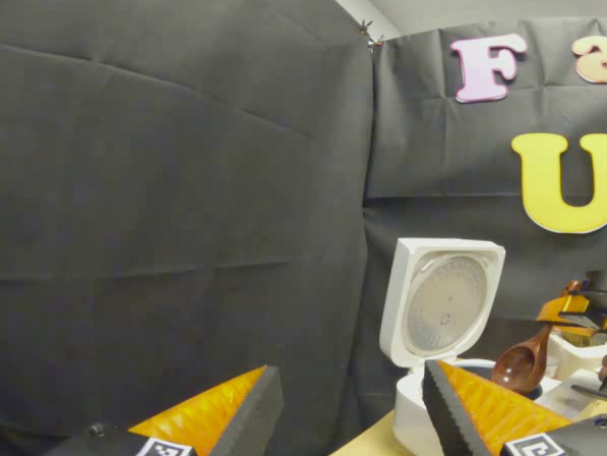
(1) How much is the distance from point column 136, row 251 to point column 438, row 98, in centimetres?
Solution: 108.4 cm
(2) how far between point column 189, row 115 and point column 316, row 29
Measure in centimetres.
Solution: 65.2 cm
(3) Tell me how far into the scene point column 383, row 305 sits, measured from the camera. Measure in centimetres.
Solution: 103.8 cm
